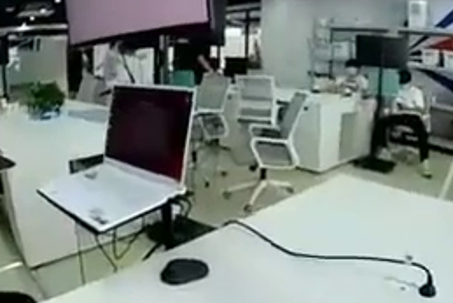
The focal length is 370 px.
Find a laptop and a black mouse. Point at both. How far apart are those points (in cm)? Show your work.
Laptop: at (140, 176), depth ≈ 96.1 cm
Black mouse: at (182, 272), depth ≈ 72.9 cm
Gap across the image ≈ 25.6 cm
Depth gap = 96.1 - 72.9 = 23.2 cm
Total distance = √(gap across the image² + depth gap²) = √(25.6² + 23.2²) = 34.5 cm
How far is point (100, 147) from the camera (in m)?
2.253
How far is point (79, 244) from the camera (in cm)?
221.6
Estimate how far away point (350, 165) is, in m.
4.541
